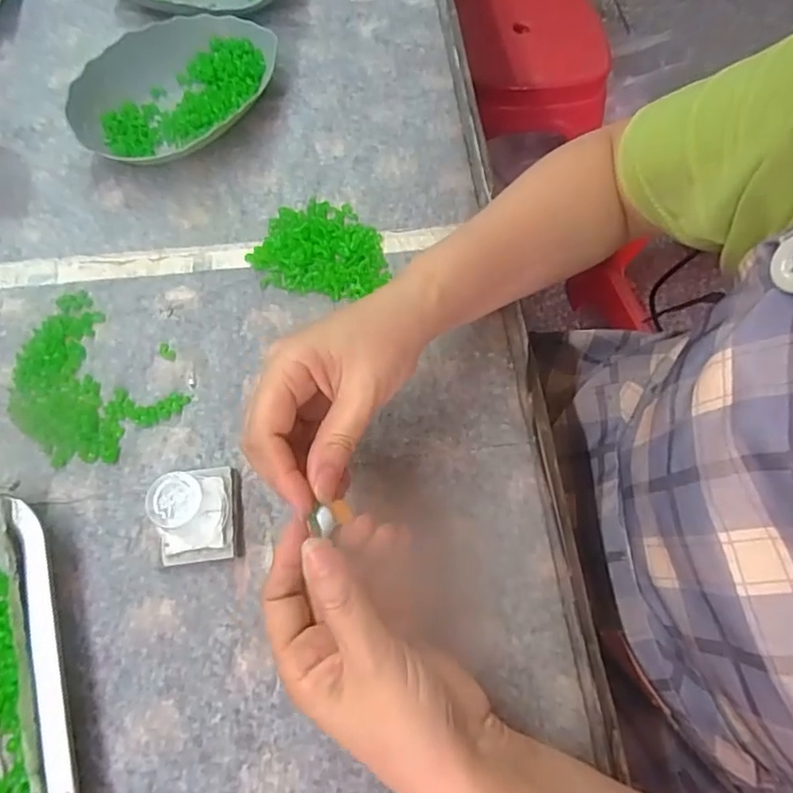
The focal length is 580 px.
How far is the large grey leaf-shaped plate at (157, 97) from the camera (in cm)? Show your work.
Opposite edges: (67, 121), (276, 44)
Physical size ≈ 17.3 cm
Size in the image = √((276 - 67)² + (121 - 44)²) = 223 px
Depth = focal length × physical size / size in the image = 580 × 17.3 / 223 = 45.0 cm
